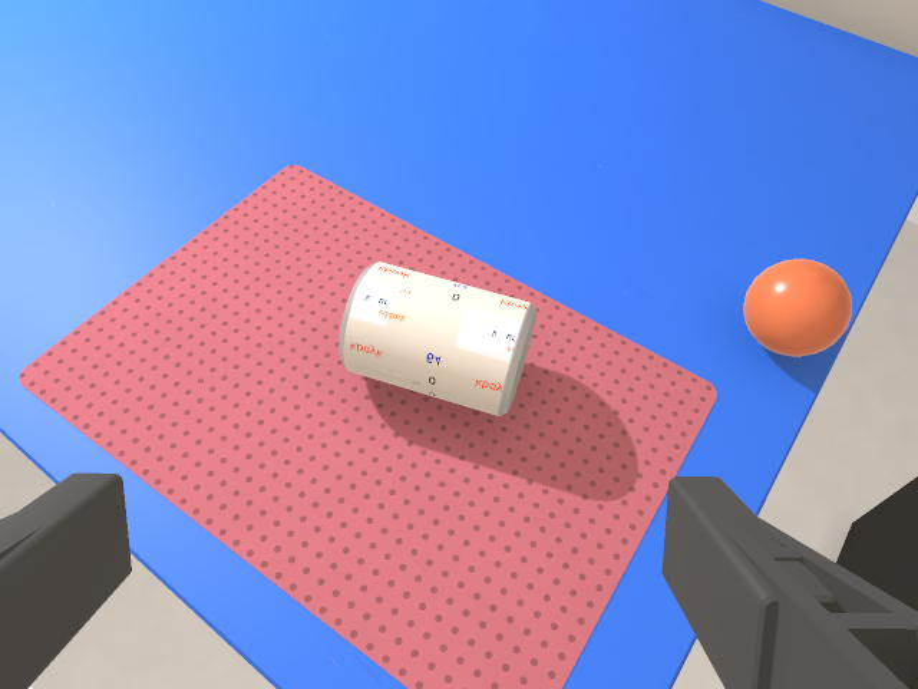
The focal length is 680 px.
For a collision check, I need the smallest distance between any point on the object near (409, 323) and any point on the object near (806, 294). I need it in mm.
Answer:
150 mm
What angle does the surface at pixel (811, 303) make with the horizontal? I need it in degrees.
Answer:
36 deg
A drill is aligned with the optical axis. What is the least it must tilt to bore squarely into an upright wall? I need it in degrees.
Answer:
55 deg
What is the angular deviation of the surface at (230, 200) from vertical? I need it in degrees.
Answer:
89 deg
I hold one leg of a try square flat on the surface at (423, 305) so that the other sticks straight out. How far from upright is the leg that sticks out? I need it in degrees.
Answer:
8 deg
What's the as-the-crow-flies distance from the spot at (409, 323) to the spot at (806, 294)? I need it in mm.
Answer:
255 mm
